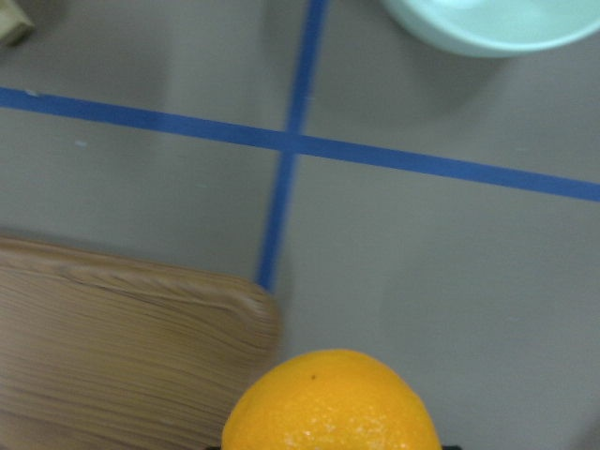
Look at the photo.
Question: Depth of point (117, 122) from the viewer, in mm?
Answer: approximately 231 mm

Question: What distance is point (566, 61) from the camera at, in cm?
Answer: approximately 24 cm

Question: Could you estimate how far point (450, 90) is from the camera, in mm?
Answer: approximately 239 mm

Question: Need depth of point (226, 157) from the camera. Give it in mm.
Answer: approximately 236 mm

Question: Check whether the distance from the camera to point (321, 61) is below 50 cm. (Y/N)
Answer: Y

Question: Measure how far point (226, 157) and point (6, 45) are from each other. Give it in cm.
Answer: approximately 13 cm

